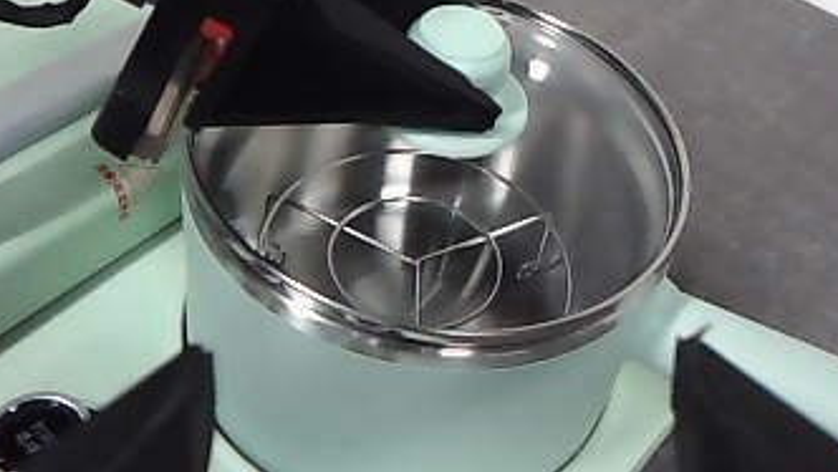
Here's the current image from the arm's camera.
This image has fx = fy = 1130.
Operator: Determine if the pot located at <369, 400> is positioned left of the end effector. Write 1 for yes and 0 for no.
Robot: 1
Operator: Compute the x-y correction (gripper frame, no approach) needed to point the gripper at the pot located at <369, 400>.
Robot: left 0.8 in, then down 4.6 in
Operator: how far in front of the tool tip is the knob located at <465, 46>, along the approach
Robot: approx. 8.0 in
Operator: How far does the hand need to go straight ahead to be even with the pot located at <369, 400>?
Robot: approx. 6.3 in
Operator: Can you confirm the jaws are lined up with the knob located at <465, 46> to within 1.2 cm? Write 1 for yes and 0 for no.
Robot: 0
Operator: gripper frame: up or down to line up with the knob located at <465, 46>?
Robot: down
